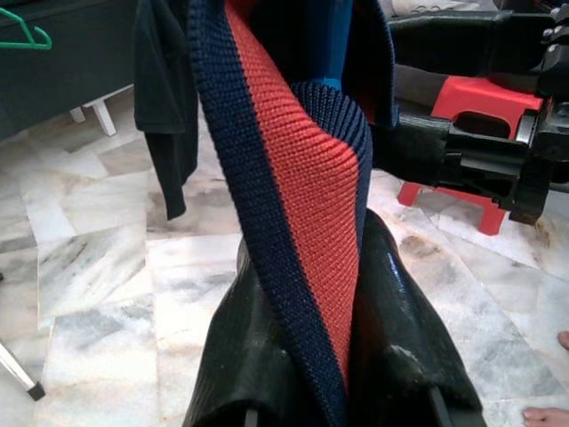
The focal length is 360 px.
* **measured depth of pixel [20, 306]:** 1.024 metres
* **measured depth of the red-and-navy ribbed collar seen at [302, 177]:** 0.055 metres
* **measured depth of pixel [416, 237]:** 1.186 metres
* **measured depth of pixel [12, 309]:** 1.020 metres
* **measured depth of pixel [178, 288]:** 1.057 metres
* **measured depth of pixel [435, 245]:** 1.162 metres
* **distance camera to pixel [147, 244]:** 1.185 metres
